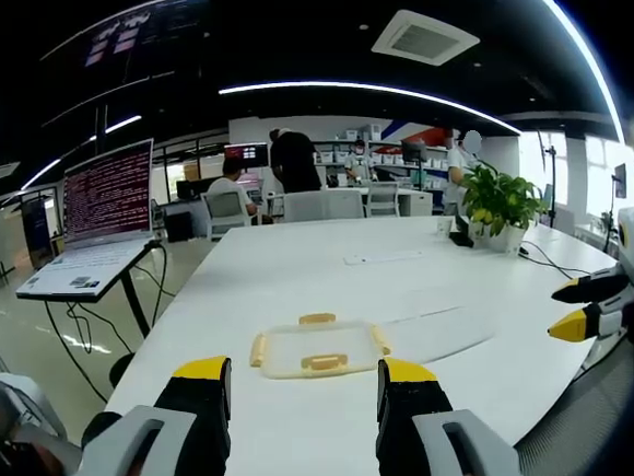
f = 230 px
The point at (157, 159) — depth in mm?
4694 millimeters.
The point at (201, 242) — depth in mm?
3909 millimeters.
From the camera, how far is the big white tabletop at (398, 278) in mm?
542 millimeters.
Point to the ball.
Can't see any ball.
